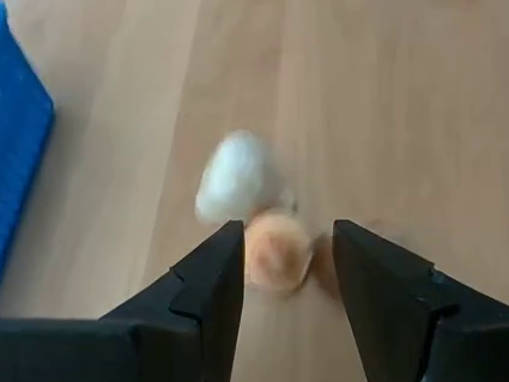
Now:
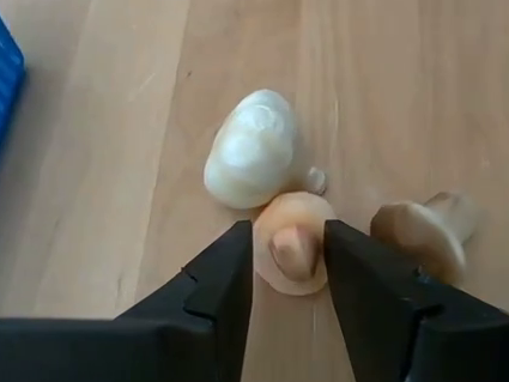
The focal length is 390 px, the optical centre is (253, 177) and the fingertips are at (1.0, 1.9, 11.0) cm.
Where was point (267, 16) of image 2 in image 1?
[252, 69]
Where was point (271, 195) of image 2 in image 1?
[247, 215]
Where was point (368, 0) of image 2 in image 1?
[335, 57]
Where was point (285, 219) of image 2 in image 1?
[262, 232]
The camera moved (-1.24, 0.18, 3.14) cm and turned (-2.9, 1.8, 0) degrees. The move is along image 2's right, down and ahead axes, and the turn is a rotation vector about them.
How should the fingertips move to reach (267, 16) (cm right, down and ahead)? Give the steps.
Same point in image 1: (252, 69)
Lens distortion: small
Without the rotation = (252, 69) rotated by (2.9, -1.8, 0) degrees = (240, 47)
Parallax in y = 47 - 16 = 31 px
Pixels from centre = 47 - 177 = -130 px
Depth = (focal length * move down - pixels from centre * move ahead) / parallax = (390 * 0.18 - (-130) * 3.14) / 31 = (70.2 - (-408.2)) / 31 = 478.4 / 31 = 15.4 cm
Right of the camera = (x - centre x) * depth / focal length = (267 - 253) * 15.4 / 390 = 0.6 cm
Down from the camera = (y - centre y) * depth / focal length = (16 - 177) * 15.4 / 390 = -6.4 cm
Offset = (right, down, depth) - fingertips = (0.6, -6.4, 15.4) - (1.0, 1.9, 11.0) = (-0.4, -8.3, 4.4) cm
Would closing now pinch that exact spot? no
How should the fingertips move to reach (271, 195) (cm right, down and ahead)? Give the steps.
Same point in image 1: (247, 215)
Lens distortion: small
Without the rotation = (247, 215) rotated by (2.9, -1.8, 0) degrees = (235, 195)
Parallax in x = 235 - 271 = -36 px
Pixels from centre = 235 - 253 = -18 px
Depth = (focal length * move right - pixels from centre * move ahead) / parallax = (390 * (-1.24) - (-18) * 3.14) / (-36) = (-483.6 - (-56.52)) / (-36) = -427.08 / (-36) = 11.9 cm
Right of the camera = (x - centre x) * depth / focal length = (271 - 253) * 11.9 / 390 = 0.5 cm
Down from the camera = (y - centre y) * depth / focal length = (195 - 177) * 11.9 / 390 = 0.5 cm
Offset = (right, down, depth) - fingertips = (0.5, 0.5, 11.9) - (1.0, 1.9, 11.0) = (-0.5, -1.4, 0.9) cm
Would closing now pinch that exact spot? maybe
